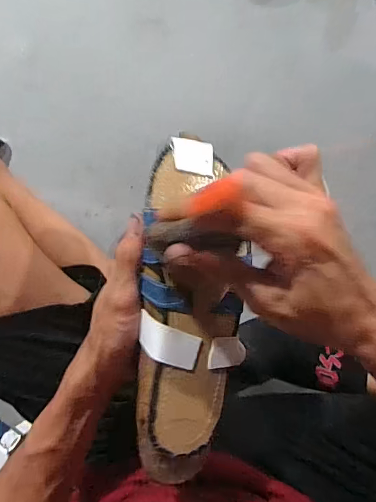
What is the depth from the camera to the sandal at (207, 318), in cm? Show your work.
Edge pixels: (196, 137), (180, 483)
Real span across the line of sight ~ 26.9 cm
Span in pixels = sqrt((196 - 180)**2 + (483 - 137)**2) = 346 px
Focal length ~ 400 px
Distance from the camera = focal length * real span / span in pixels = 400 * 26.9 / 346 = 31.1 cm
